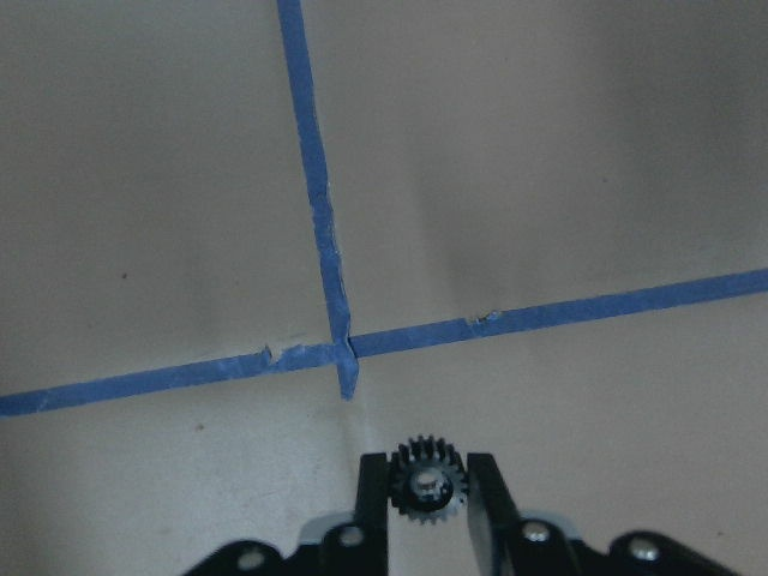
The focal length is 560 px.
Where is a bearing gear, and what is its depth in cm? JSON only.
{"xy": [427, 477], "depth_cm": 16.1}
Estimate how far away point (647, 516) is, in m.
0.25
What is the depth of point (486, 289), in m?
0.25
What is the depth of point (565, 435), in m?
0.25
